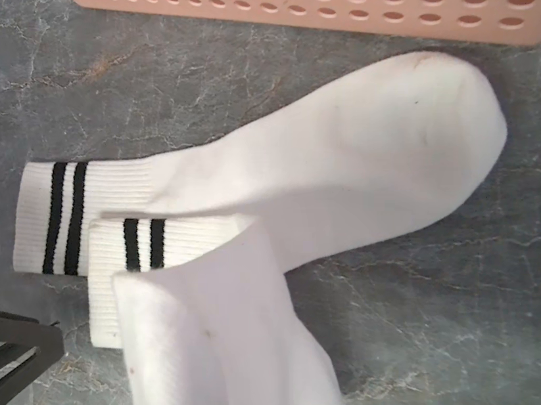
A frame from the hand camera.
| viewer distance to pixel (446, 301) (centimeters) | 21.9 |
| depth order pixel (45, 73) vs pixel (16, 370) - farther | pixel (45, 73) |
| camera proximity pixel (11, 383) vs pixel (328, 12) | pixel (11, 383) |
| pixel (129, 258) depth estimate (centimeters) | 24.9 |
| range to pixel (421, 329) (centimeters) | 21.9 |
